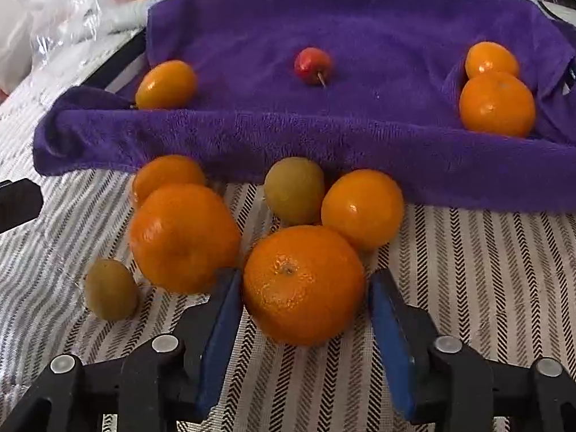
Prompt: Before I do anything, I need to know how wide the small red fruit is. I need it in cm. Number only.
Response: 2.3

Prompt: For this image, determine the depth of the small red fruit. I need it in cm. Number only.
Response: 20.2

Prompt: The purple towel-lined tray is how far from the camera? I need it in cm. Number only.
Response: 13.8

